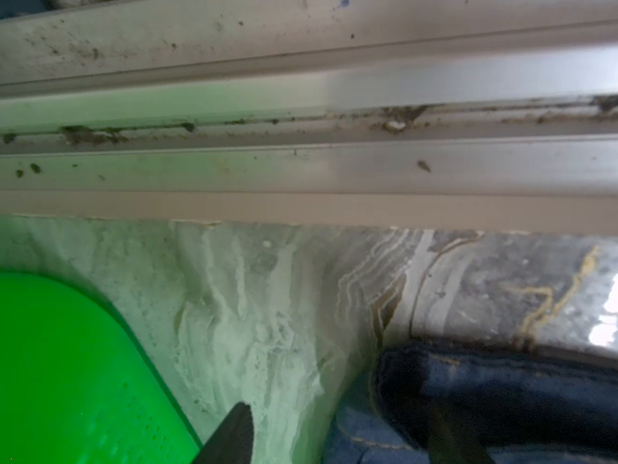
- Imagine wiping the image blank with a sideways stroke beginning at the right border. Does the green basket at pixel x=3, y=377 vanish ahead of the centre point?
- No
- Sweeping upward from the bottom border of the picture, would the waistband at pixel x=592, y=416 be reached before the aluminium rail at pixel x=347, y=107?
- Yes
- To tow the waistband at pixel x=592, y=416 closer to the centre of the photo, which side of it should the rope be tied to, right or left?
- Left
- In the image, which direction should the waistband at pixel x=592, y=416 be nudged to increase its distance from the aluminium rail at pixel x=347, y=107, right or left?
- Right
- If the photo is rotated 90 degrees clockwise, which ends up farther left: the waistband at pixel x=592, y=416 or the aluminium rail at pixel x=347, y=107?
- The waistband
